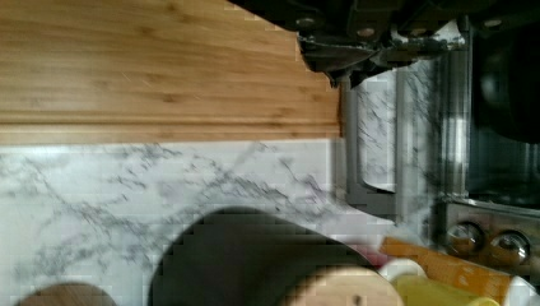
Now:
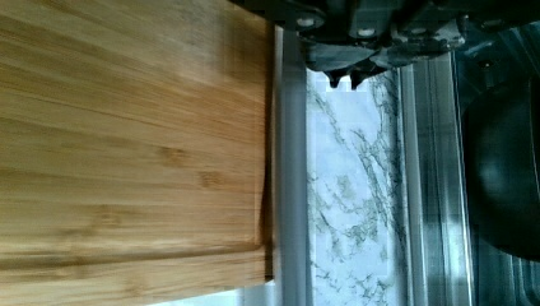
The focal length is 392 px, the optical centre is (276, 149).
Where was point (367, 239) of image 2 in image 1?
[406, 124]
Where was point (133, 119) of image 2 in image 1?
[291, 76]
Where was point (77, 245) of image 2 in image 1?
[278, 118]
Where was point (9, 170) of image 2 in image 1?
[261, 95]
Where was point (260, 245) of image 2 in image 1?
[338, 122]
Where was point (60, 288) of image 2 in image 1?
[275, 130]
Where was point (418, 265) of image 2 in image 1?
[439, 140]
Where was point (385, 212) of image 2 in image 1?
[421, 109]
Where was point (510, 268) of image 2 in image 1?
[527, 150]
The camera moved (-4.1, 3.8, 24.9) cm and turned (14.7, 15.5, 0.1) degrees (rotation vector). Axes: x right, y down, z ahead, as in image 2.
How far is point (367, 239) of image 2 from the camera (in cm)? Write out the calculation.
Same point in image 1: (406, 124)
Lens distortion: small
Corrected for the turn = (406, 124) rotated by (-14.7, -15.5, -0.1) degrees = (296, 225)
Disparity in x = 296 - 367 = -71 px
Pixels from centre = 296 - 276 = 20 px
Depth = (focal length * move right - pixels from centre * move ahead) / disparity = (392 * (-4.1) - 20 * 24.9) / (-71) = (-1607.2 - 498) / (-71) = -2105.2 / (-71) = 29.7 cm
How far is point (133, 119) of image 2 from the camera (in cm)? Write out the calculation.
Same point in image 1: (291, 76)
Lens distortion: small
Corrected for the turn = (291, 76) rotated by (-14.7, -15.5, -0.1) degrees = (183, 178)
Disparity in y = 178 - 119 = 59 px
Pixels from centre = 178 - 149 = 29 px
Depth = (focal length * move down - pixels from centre * move ahead) / disparity = (392 * 3.8 - 29 * 24.9) / 59 = (1489.6 - 722.1) / 59 = 767.5 / 59 = 13.0 cm
